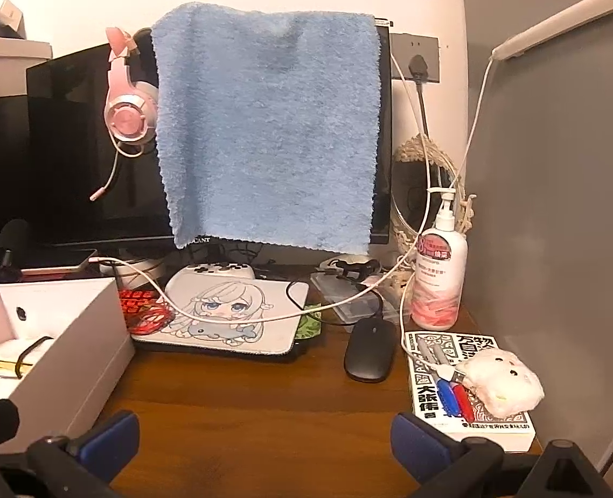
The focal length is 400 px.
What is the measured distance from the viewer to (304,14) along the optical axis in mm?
521

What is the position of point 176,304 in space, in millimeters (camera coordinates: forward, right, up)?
(546, -184, -76)

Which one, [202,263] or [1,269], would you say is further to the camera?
[202,263]

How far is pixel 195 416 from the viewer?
38.1cm

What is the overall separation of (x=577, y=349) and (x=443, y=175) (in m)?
0.344

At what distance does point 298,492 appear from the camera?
29.3 cm

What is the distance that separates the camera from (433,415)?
0.348 metres

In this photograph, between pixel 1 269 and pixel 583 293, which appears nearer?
pixel 583 293

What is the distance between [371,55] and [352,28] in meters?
0.049

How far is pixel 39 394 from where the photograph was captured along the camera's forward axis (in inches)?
10.65

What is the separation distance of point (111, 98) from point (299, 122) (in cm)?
27.3

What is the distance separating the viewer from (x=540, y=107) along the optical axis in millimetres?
368

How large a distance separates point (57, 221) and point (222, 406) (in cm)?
46.8

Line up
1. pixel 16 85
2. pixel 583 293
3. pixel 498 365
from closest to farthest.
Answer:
pixel 583 293 < pixel 498 365 < pixel 16 85

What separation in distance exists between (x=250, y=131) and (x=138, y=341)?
1.090 ft

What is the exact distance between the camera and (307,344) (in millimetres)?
517

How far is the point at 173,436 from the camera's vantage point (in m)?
0.350

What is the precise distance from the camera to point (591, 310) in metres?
0.290

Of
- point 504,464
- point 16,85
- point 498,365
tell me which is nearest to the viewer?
point 504,464

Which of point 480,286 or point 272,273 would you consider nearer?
point 480,286

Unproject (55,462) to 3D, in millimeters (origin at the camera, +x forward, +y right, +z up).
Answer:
(63, -53, -43)

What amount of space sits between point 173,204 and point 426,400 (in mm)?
414

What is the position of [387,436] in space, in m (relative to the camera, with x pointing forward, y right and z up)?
(0.356, 0.083, -0.180)
